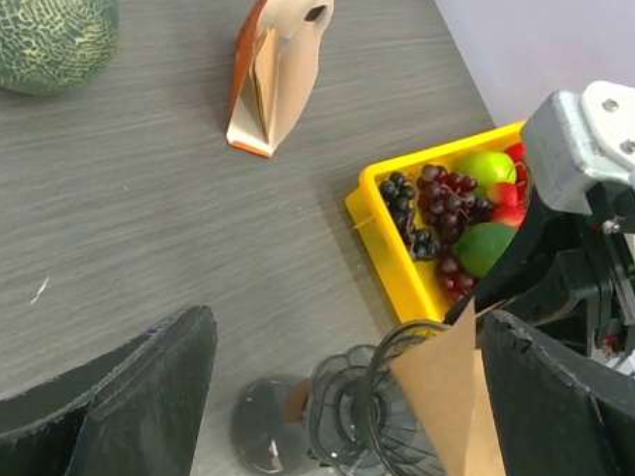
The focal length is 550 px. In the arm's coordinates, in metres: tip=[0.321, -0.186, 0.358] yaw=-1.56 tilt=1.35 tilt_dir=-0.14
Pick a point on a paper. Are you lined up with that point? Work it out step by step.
Paper: at (439, 375)
Where the gripper would land if lowered straight down: (86, 432)
Error right in the picture ≈ 0.122 m
Error up in the picture ≈ 0.014 m
Picture right, in the arm's axes = (cos(yaw), sin(yaw)) = (cos(-1.56), sin(-1.56)) = (0.011, -1.000)
Picture up, in the arm's axes = (-sin(yaw), cos(yaw)) = (1.000, 0.011)
Move = error right × picture right + error up × picture up = 0.122 × (0.011, -1.000) + 0.014 × (1.000, 0.011) = (0.015, -0.122) m
Goal = tip + move = (0.321, -0.186) + (0.015, -0.122) = (0.336, -0.308) m
Length of the move = √(0.015² + (-0.122)²) = 0.123 m
Lined up (within 0.02 m)? 0.123 ≥ 0.02, so no
